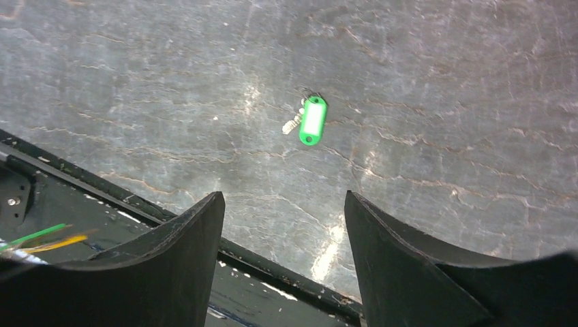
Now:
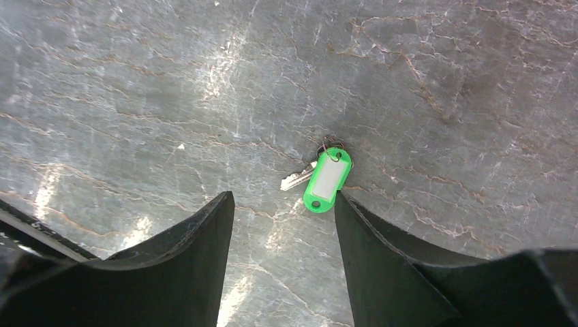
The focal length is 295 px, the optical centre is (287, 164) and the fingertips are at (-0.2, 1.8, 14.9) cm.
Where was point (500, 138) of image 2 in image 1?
[422, 67]
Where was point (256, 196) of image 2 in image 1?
[268, 142]
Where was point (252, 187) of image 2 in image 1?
[264, 136]
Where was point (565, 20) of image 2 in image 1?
out of view
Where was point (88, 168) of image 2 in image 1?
[158, 146]
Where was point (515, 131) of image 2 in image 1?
[430, 60]
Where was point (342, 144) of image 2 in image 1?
[317, 93]
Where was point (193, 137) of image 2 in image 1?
[222, 110]
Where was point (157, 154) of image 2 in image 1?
[201, 126]
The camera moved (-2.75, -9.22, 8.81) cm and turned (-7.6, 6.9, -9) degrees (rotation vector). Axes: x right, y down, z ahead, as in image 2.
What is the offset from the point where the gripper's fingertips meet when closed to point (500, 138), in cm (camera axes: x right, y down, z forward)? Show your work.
In image 1: (422, 67)
Lens distortion: small
Corrected for the turn = (422, 67) rotated by (7.6, -6.9, 9) degrees = (403, 48)
Parallax in x = 403 − 500 = -97 px
Pixels from centre = 403 − 287 = 116 px
Depth = (focal length × move right − pixels from centre × move ahead) ÷ parallax = (295 × (-2.75) − 116 × 8.81) ÷ (-97) = (-811.25 − 1021.96) ÷ (-97) = -1833.21 ÷ (-97) = 18.9 cm
Right of the camera ≈ 13.8 cm
Down from the camera ≈ -1.7 cm
Offset = (right, down, depth) − fingertips = (13.8, -1.7, 18.9) − (-0.2, 1.8, 14.9) = (14.0, -3.5, 4.0) cm
Would the fingertips close on that exact spot? no
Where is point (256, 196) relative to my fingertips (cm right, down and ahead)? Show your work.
In image 1: (268, 142)
Lens distortion: small
Corrected for the turn = (268, 142) rotated by (7.6, -6.9, 9) degrees = (238, 96)
Parallax in y = 96 − 196 = -100 px
Pixels from centre = 96 − 164 = -68 px
Depth = (focal length × move down − pixels from centre × move ahead) ÷ parallax = (295 × (-9.22) − (-68) × 8.81) ÷ (-100) = (-2719.9 − (-599.08)) ÷ (-100) = -2120.82 ÷ (-100) = 21.2 cm
Right of the camera = (x − centre x) × depth ÷ focal length = (256 − 287) × 21.2 ÷ 295 = -2.2 cm
Down from the camera = (y − centre y) × depth ÷ focal length = (196 − 164) × 21.2 ÷ 295 = 2.3 cm
Offset = (right, down, depth) − fingertips = (-2.2, 2.3, 21.2) − (-0.2, 1.8, 14.9) = (-2.0, 0.5, 6.3) cm
Would the fingertips close on that exact spot? no
